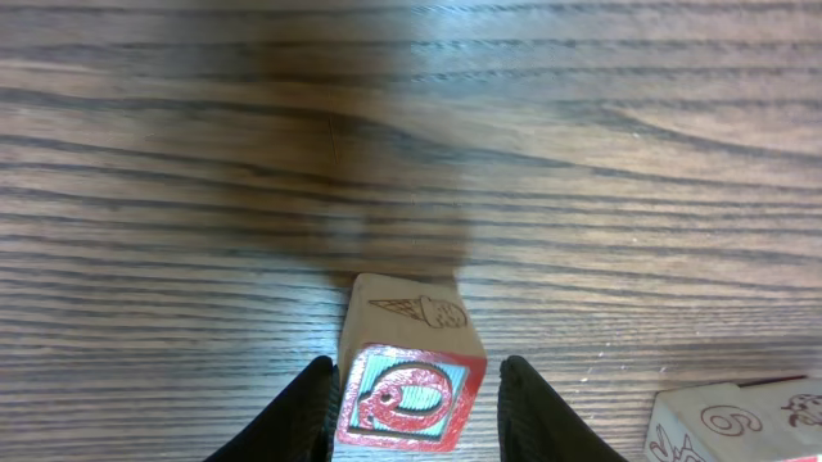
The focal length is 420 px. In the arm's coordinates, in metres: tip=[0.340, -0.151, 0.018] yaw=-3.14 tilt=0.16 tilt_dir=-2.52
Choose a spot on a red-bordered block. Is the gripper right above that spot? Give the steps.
Red-bordered block: at (412, 386)
Where the gripper would land: (408, 379)
Error right in the picture ≈ 0.000 m
Error up in the picture ≈ 0.003 m
Picture right, in the arm's axes = (cos(yaw), sin(yaw)) = (cos(-3.14), sin(-3.14)) = (-1.000, -0.002)
Picture up, in the arm's axes = (-sin(yaw), cos(yaw)) = (0.002, -1.000)
Move = error right × picture right + error up × picture up = 0.000 × (-1.000, -0.002) + 0.003 × (0.002, -1.000) = (0.000, -0.003) m
Target = tip + move = (0.340, -0.151) + (0.000, -0.003) = (0.340, -0.154) m
Length of the move = √(0.000² + (-0.003)²) = 0.003 m
Lined up (within 0.02 m)? 0.003 < 0.02, so yes
